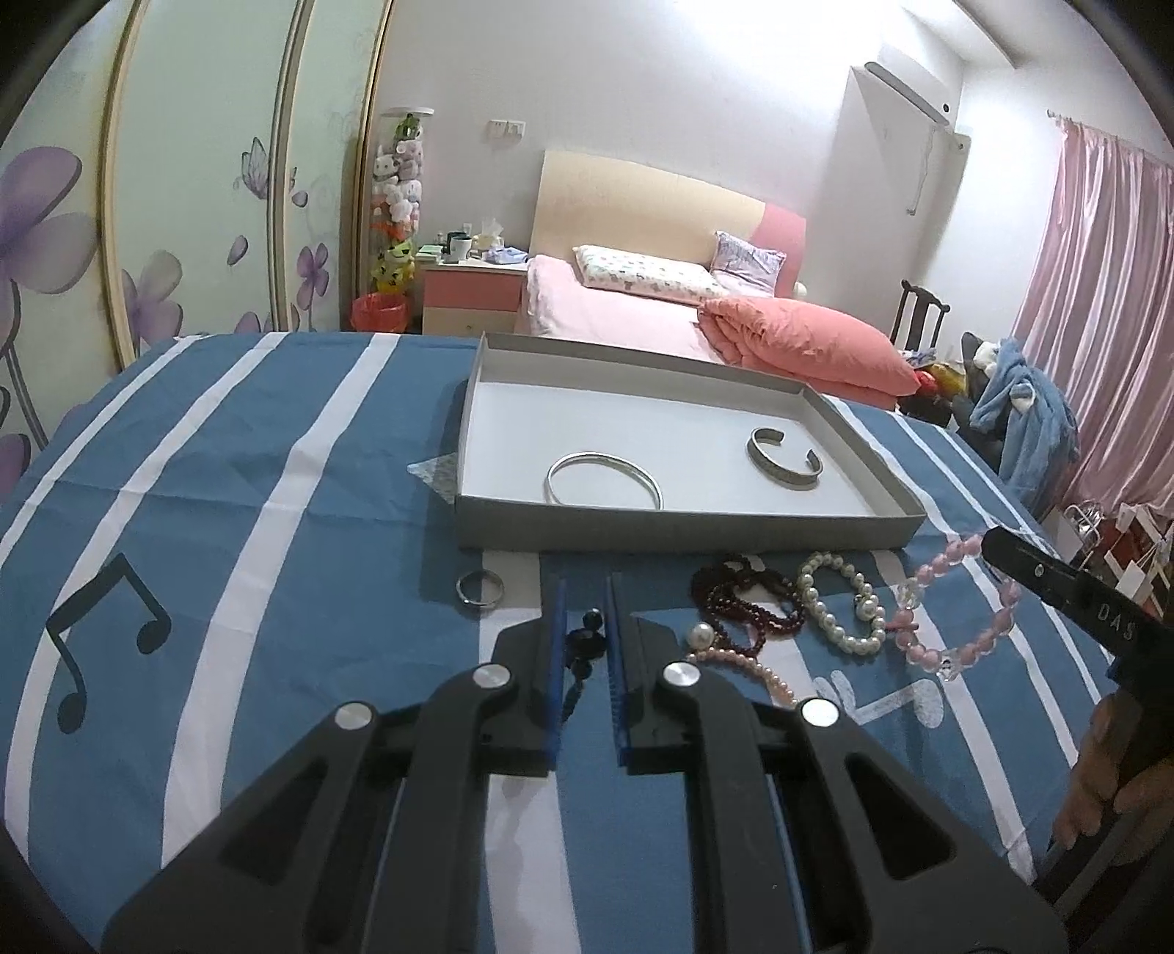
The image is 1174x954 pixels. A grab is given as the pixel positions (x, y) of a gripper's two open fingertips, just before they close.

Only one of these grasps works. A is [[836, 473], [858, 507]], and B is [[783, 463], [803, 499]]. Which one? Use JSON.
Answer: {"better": "B", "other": "misses"}

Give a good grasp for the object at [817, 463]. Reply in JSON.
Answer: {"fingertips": [[737, 448], [824, 470]]}

